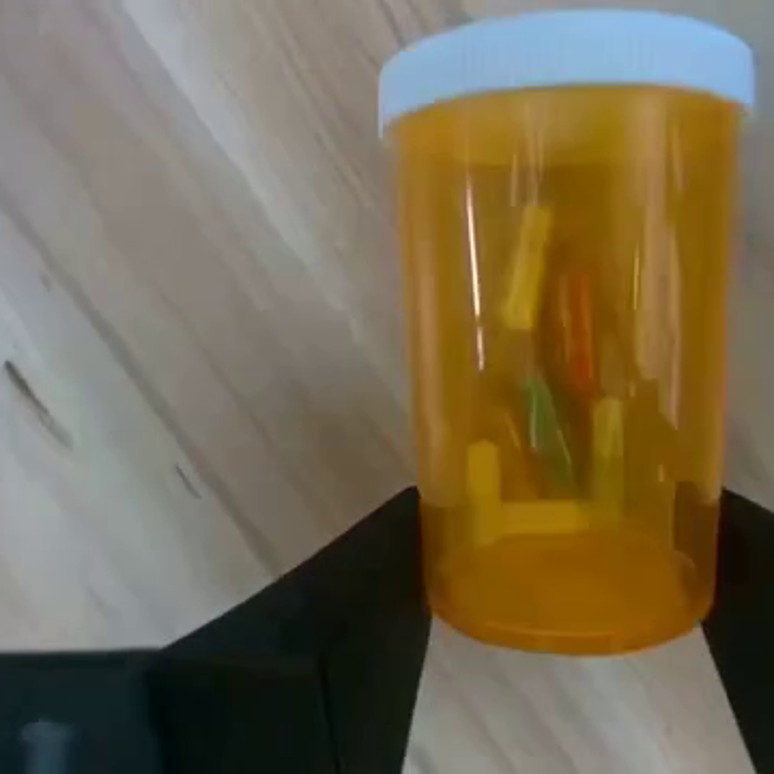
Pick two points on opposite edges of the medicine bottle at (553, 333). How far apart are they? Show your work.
Physical size ~ 4.2 cm
Edge pixels: (405, 333), (725, 333)
Size in pixels = 725 - 405 = 320 px
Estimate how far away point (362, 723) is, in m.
0.068
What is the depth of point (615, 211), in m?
0.080
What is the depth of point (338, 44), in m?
0.110
